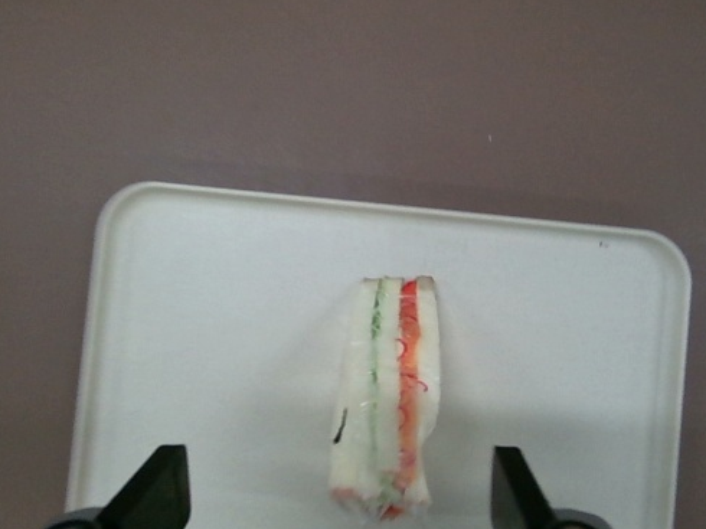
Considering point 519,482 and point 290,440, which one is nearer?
point 519,482

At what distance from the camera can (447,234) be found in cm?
35.9

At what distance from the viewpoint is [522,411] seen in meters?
0.349

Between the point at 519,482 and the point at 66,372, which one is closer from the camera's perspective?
the point at 519,482

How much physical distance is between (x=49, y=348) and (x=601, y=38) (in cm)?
41.3

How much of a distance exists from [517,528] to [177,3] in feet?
1.246

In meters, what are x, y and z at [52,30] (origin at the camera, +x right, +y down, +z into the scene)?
(-0.196, -0.153, 0.380)

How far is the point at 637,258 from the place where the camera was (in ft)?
1.157

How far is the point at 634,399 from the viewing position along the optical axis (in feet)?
1.137

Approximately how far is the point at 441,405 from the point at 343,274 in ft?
0.342

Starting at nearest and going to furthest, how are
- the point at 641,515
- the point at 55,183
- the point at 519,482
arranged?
1. the point at 519,482
2. the point at 641,515
3. the point at 55,183

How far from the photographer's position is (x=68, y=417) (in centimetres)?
36.3

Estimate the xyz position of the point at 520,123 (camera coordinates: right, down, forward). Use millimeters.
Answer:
(111, -93, 363)

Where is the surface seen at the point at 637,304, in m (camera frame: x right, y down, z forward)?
(0.185, 0.026, 0.351)

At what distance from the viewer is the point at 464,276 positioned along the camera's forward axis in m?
0.356

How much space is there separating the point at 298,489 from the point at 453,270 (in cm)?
17.0

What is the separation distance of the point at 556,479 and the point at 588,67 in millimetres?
270

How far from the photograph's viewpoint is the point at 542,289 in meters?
0.354

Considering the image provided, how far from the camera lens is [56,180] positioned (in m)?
0.373

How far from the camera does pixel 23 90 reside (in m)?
0.378

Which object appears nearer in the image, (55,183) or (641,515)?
(641,515)

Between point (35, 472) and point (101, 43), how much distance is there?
27.9cm

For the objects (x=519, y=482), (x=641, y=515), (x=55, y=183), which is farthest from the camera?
(x=55, y=183)
